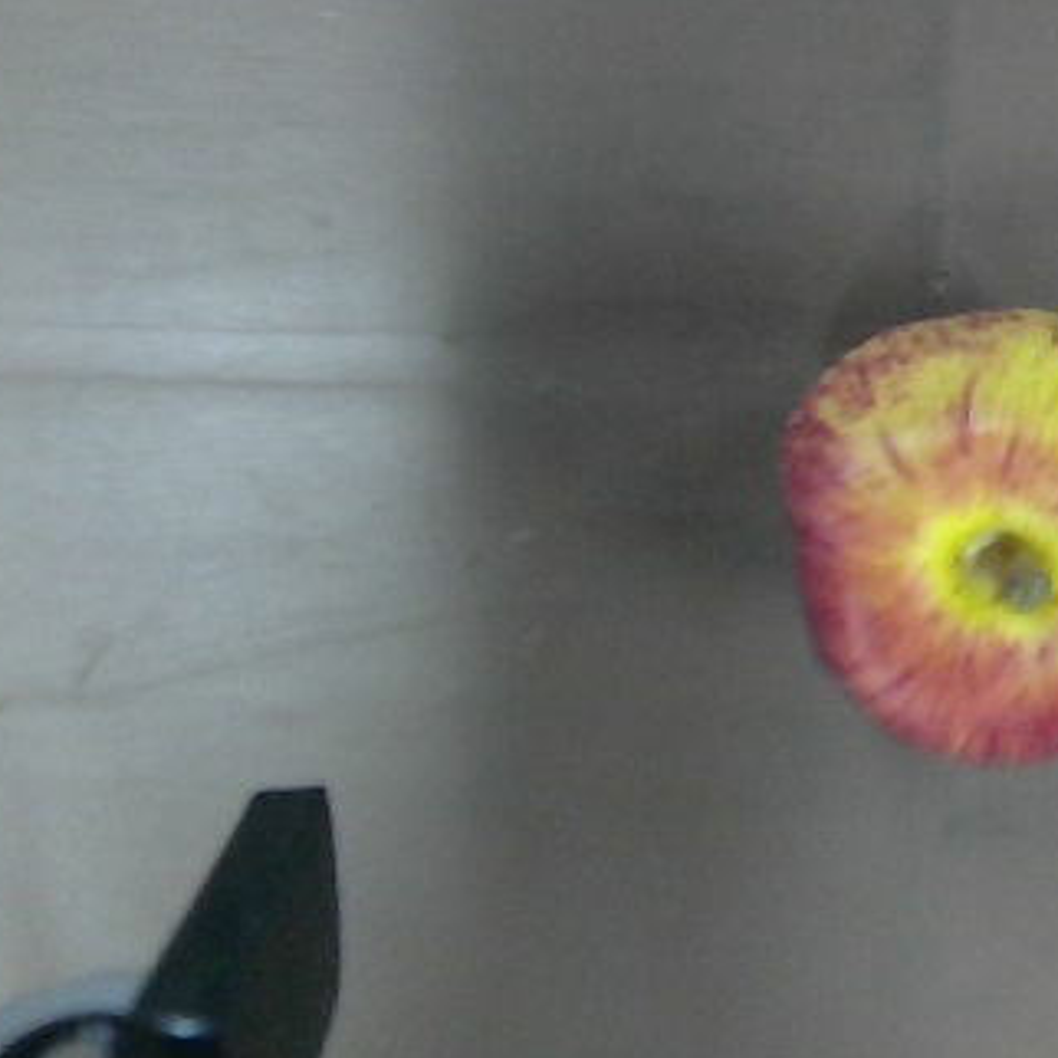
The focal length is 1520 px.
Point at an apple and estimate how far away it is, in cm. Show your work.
Pixel: (987, 471)
Opposite edges: (989, 313), (989, 763)
Size in the image = 763 - 313 = 450 px
Physical size ~ 7.8 cm
Depth = focal length * physical size / size in the image = 1520 * 7.8 / 450 = 26.3 cm
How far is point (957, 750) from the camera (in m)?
0.263
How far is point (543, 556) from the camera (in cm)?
32.2
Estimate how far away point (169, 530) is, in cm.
32.4
